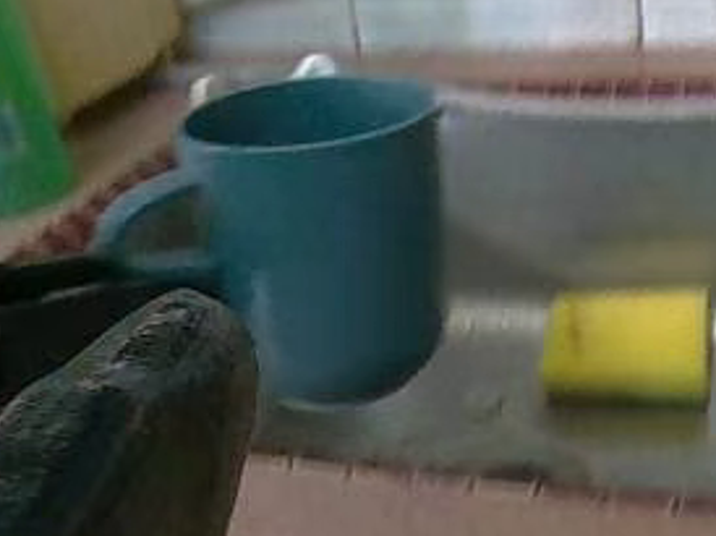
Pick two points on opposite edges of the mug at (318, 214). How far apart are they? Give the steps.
Real size ≈ 10.7 cm
Endpoints: (193, 109), (442, 317)
Size in pixels = sqrt((442 - 193)^2 + (317 - 109)^2) = 324 px
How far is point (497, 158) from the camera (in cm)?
62.0
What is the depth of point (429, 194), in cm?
34.1
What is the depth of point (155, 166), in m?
0.577
